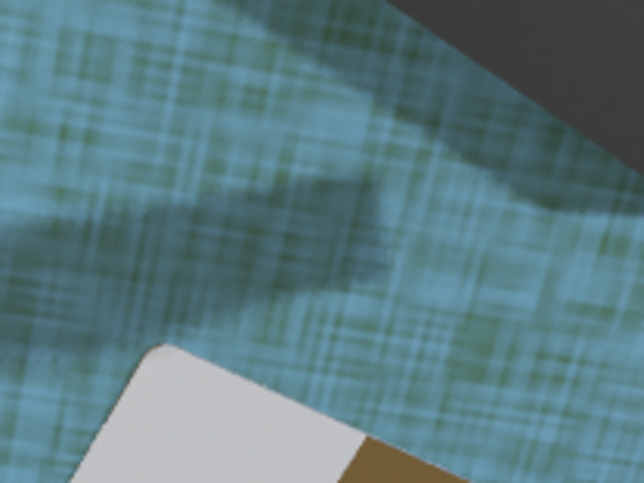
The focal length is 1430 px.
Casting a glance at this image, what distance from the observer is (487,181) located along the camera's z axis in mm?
191

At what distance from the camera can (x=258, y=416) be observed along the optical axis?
20.0 centimetres

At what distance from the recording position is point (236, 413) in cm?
19.9

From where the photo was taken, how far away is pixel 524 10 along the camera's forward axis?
0.433 feet

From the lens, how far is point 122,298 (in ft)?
0.63
